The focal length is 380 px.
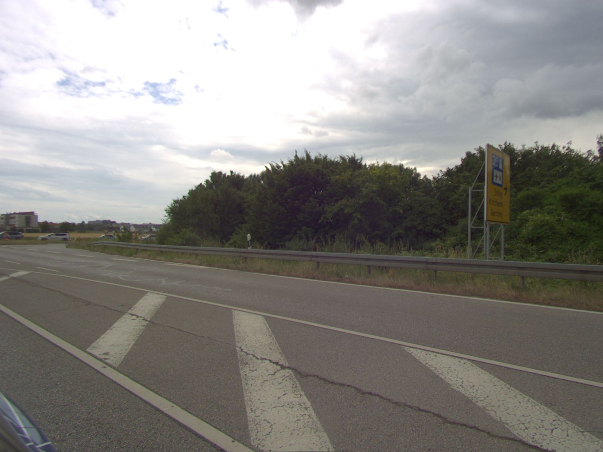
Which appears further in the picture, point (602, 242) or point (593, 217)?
point (593, 217)

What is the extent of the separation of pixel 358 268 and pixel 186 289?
4.86m

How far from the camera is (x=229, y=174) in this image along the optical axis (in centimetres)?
4899

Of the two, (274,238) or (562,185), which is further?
(274,238)

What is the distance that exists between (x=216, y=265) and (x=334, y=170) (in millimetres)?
10873

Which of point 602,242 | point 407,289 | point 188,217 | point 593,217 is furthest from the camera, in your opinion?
point 188,217

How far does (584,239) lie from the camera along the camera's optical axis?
14.6m

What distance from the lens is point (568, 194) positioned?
15.6 metres

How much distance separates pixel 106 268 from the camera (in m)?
15.7

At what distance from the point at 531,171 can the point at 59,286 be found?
21.1 m

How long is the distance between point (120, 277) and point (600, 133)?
76.5 feet

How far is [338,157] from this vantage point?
92.1ft

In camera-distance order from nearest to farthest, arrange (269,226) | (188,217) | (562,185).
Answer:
(562,185)
(269,226)
(188,217)

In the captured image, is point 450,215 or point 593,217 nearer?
point 593,217

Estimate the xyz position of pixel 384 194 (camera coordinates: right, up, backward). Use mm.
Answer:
(4965, 1843, -22170)

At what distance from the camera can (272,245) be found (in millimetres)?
22223

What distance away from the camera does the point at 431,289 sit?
8743 millimetres

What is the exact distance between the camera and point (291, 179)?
78.0 ft

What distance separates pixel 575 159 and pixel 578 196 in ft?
14.3

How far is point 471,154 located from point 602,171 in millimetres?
6358

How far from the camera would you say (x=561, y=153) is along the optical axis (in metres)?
19.2

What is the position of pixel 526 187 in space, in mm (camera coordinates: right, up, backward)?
(10730, 1790, -17622)

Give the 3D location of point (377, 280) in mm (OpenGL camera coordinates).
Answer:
(2014, -1402, -9848)
